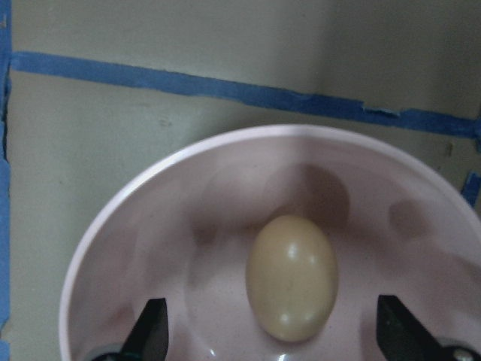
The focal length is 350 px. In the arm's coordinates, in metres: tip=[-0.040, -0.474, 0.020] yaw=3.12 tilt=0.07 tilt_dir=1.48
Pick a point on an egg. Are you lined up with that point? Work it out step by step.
Egg: at (292, 279)
Going straight down, the gripper lands at: (269, 306)
Offset right in the image ≈ 0.009 m
Offset up in the image ≈ 0.018 m
Image right, in the arm's axes = (cos(yaw), sin(yaw)) = (cos(3.12), sin(3.12)) = (-1.000, 0.022)
Image up, in the arm's axes = (-sin(yaw), cos(yaw)) = (-0.022, -1.000)
Move = offset right × image right + offset up × image up = 0.009 × (-1.000, 0.022) + 0.018 × (-0.022, -1.000) = (-0.009, -0.018) m
Goal = tip + move = (-0.040, -0.474) + (-0.009, -0.018) = (-0.049, -0.492) m
Length of the move = √((-0.009)² + (-0.018)²) = 0.02012 m
Lined up (within 0.02 m)? 0.02012 ≥ 0.02, so no
